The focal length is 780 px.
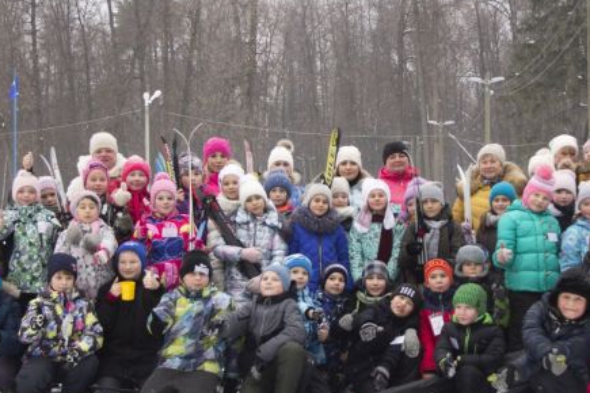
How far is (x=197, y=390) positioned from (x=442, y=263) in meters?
1.95

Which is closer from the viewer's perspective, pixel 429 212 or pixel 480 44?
pixel 429 212

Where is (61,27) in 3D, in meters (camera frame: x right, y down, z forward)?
(-9.70, -7.04, 33.33)

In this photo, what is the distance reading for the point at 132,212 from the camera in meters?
6.45

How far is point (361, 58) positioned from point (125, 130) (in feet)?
42.9

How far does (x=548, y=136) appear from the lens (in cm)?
2777

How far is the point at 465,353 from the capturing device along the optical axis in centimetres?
526

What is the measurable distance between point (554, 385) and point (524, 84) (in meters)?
25.0

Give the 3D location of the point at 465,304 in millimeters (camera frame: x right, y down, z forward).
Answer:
(1160, 732, 5252)

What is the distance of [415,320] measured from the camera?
18.7 feet

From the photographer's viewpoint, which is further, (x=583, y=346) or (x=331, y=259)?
(x=331, y=259)

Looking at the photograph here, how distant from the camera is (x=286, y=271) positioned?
5587 millimetres

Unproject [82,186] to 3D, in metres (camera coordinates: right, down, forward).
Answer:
(-1.78, -0.08, 6.68)

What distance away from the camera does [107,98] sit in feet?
107

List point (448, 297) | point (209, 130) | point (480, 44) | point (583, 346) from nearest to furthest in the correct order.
point (583, 346)
point (448, 297)
point (209, 130)
point (480, 44)

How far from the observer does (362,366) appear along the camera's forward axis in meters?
5.63

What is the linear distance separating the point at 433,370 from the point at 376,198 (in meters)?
1.45

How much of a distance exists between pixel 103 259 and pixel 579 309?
134 inches

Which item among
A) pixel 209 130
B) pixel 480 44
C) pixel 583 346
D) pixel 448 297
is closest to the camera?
pixel 583 346

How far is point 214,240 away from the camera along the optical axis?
6.13 meters

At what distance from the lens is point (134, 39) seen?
31.9 m

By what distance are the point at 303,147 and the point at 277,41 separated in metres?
5.40

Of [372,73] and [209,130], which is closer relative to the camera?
[209,130]
